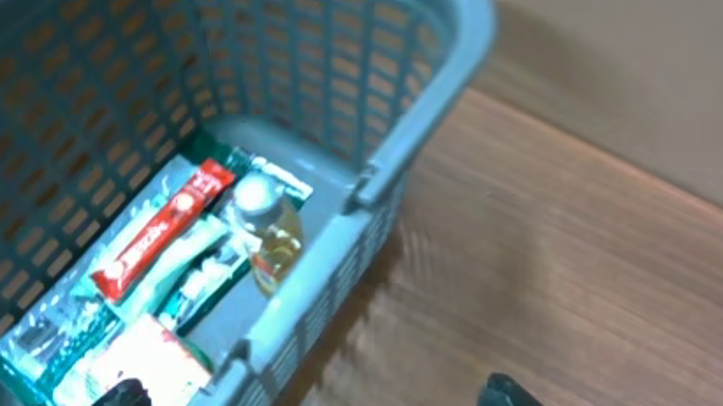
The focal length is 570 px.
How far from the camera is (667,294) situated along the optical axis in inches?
21.35

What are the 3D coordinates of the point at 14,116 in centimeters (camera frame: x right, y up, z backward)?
(-24.5, 6.1, -38.5)

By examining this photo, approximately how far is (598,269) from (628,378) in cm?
10.1

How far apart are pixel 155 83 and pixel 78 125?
8.0 centimetres

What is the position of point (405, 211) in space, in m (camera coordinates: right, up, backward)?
(0.044, -0.009, -0.586)

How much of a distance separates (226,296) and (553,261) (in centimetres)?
31.0

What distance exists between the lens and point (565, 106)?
0.61 m

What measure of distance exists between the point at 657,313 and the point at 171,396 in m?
0.43

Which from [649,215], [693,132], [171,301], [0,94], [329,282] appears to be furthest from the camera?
[649,215]

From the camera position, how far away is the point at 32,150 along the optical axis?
1.348ft

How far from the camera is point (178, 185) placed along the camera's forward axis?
0.53 m

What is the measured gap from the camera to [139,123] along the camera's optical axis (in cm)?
49.5

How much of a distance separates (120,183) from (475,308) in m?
0.35

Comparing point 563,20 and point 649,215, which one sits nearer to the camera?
point 563,20

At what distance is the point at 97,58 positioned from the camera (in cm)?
42.3

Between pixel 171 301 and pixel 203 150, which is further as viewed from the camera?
pixel 203 150

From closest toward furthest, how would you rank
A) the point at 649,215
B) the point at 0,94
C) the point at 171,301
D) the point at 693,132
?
the point at 0,94, the point at 171,301, the point at 693,132, the point at 649,215

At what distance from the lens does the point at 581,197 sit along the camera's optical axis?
0.59 meters

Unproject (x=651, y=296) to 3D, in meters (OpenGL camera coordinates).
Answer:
(0.266, -0.086, -0.542)

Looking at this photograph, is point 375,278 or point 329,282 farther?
point 375,278

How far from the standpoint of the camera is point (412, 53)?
388 mm

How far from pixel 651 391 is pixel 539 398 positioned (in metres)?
0.10

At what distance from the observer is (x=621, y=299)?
541 mm
